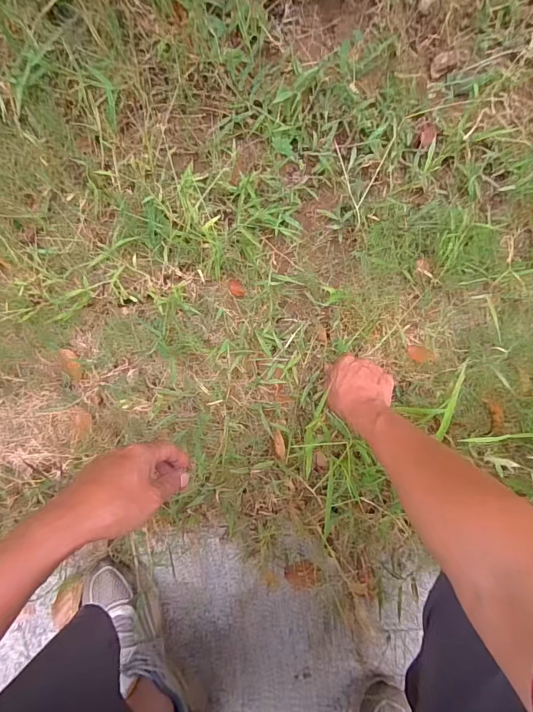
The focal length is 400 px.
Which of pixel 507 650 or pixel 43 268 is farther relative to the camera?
pixel 43 268

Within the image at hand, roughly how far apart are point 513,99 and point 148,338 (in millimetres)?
654

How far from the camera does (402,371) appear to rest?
0.61 metres

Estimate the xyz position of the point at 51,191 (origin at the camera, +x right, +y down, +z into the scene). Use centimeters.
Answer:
(-31.3, -23.9, 57.6)

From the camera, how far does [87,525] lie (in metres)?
0.30

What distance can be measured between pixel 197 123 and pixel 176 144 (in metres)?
0.04

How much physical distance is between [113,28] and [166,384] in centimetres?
49.9

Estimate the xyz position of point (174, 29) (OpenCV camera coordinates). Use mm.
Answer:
(-127, -448, 544)

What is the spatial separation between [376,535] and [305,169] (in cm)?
56.2

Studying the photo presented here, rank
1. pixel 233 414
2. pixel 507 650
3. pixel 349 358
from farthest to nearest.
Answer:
pixel 233 414 > pixel 349 358 > pixel 507 650

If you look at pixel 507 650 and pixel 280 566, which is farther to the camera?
pixel 280 566

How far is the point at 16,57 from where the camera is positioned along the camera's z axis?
1.824 ft

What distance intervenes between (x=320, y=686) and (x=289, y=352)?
0.49 meters

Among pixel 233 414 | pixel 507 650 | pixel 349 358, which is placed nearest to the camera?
pixel 507 650

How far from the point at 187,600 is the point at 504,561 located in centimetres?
49.5

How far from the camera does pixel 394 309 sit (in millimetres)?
605

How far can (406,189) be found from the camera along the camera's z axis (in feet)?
1.91

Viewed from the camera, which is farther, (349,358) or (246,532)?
(246,532)

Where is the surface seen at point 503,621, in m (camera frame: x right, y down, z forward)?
(0.151, 0.169, 0.253)

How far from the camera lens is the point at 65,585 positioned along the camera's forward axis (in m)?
0.59

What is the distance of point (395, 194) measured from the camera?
0.59 metres

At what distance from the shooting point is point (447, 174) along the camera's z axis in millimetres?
572

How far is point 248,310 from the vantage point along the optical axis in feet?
2.04
